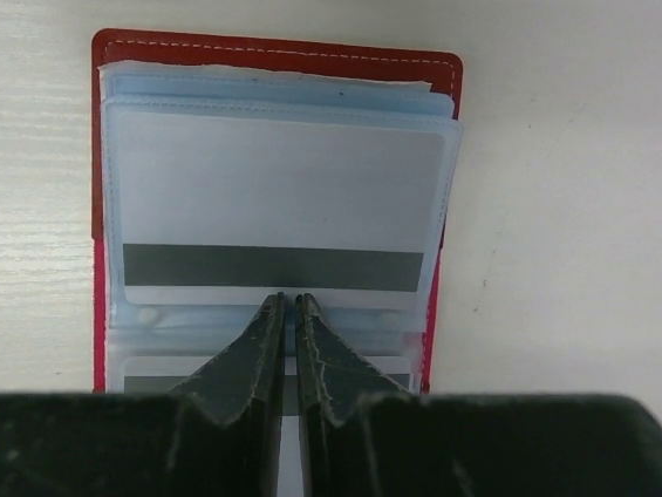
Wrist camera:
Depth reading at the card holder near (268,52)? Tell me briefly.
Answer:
Looks like 14.3 cm.
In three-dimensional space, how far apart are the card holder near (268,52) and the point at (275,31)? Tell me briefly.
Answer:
Close to 0.6 cm.
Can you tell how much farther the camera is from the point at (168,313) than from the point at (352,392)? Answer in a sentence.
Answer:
Depth difference is 6.4 cm.
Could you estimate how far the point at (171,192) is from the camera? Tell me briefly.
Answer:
Estimated at 13.3 cm.
